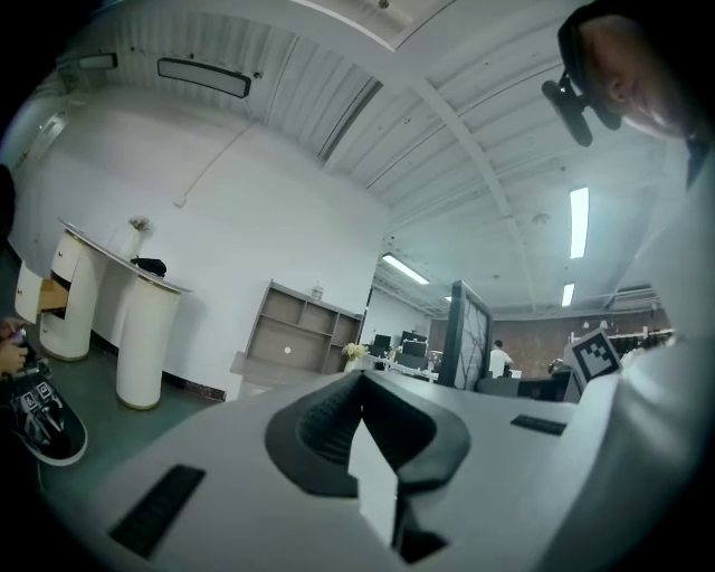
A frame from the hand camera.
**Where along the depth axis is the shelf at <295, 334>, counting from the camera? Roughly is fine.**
136 centimeters.

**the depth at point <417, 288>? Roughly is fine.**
465 centimeters.

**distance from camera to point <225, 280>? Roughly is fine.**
111 centimeters.

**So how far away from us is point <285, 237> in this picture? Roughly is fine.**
141 centimeters.

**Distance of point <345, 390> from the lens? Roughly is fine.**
9 centimeters.

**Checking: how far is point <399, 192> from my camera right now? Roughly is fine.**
201 centimeters.

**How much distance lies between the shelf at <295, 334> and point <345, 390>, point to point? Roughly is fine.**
142 centimeters.

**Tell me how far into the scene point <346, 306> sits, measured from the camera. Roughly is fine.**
168 centimeters.

